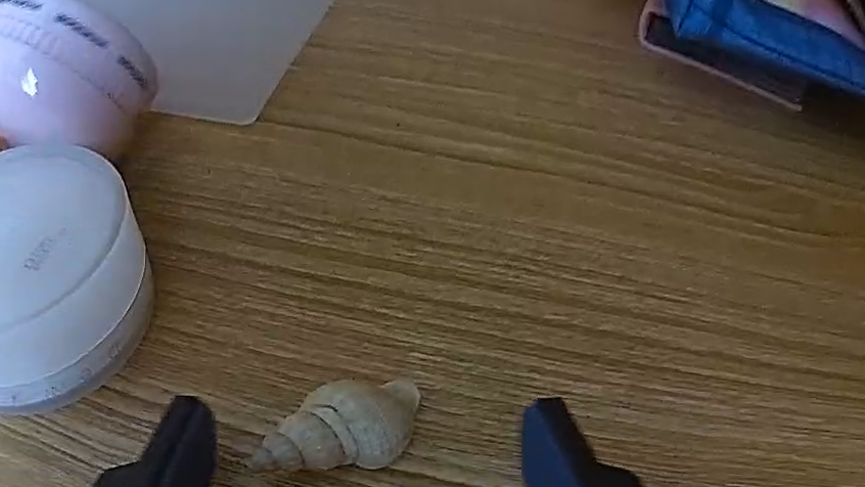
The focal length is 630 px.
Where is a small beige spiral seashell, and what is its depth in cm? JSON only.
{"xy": [338, 425], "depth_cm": 12.3}
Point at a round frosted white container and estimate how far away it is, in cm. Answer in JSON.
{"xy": [21, 276], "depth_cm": 11.9}
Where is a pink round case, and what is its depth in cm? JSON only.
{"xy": [52, 72], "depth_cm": 13.8}
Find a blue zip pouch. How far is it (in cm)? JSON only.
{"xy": [763, 5], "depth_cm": 18.4}
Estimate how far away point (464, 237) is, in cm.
17.2
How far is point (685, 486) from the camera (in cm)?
12.1
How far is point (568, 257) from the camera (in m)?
0.17
